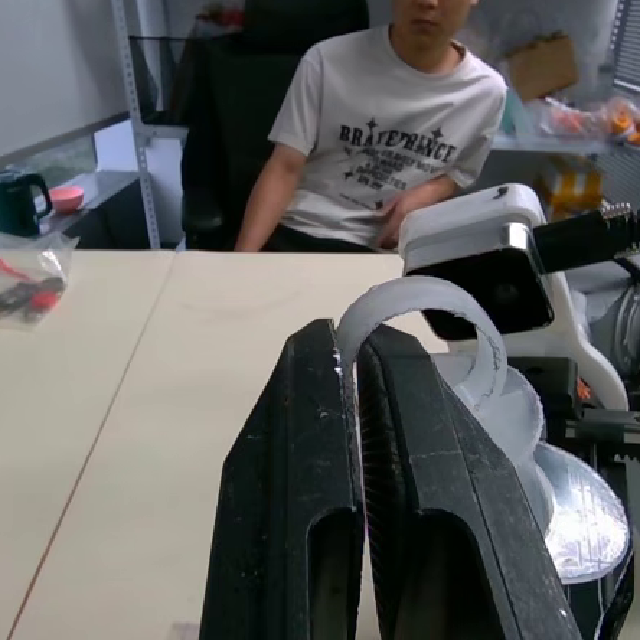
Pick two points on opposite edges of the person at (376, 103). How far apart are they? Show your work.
Actual size ~ 43.1 cm
Opposite edges: (293, 77), (492, 140)
Size in the image = sqrt((492 - 293)**2 + (140 - 77)**2) = 209 px
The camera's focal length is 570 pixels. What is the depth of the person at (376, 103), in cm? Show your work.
Distance = focal length * actual size / size in the image = 570 * 43.1 / 209 = 117.5 cm
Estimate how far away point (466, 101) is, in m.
1.107
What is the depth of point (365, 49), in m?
1.084
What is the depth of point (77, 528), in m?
0.363
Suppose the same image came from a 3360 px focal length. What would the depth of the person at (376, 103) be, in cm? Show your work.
Distance = focal length * actual size / size in the image = 3360 * 43.1 / 209 = 692.9 cm
